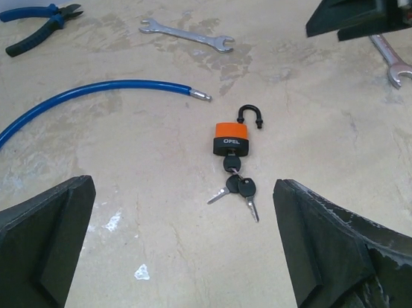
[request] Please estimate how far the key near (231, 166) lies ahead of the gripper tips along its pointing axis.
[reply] Approximately 0.155 m
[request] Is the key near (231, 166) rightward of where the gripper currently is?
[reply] Yes
